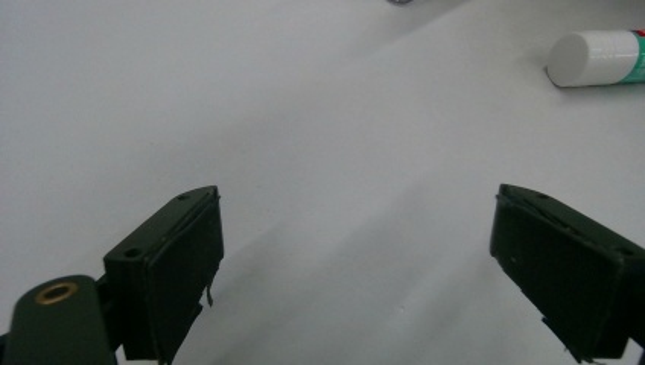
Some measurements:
Depth to the point at x=336, y=177, please. (Unit: mm) about 137 mm
distance camera the point at x=587, y=192
(Unit: mm) about 139 mm
Compare the point at x=43, y=78 with the point at x=266, y=184: which one is closer to the camera? the point at x=266, y=184
